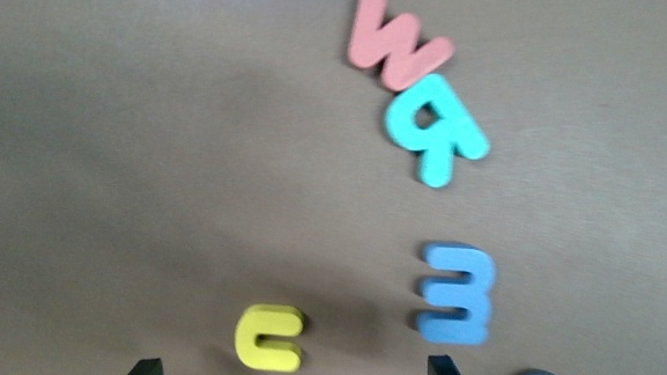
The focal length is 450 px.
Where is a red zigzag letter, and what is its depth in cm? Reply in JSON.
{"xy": [376, 42], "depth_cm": 15.0}
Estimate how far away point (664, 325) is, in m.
0.170
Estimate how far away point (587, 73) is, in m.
0.159
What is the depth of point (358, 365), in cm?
17.5
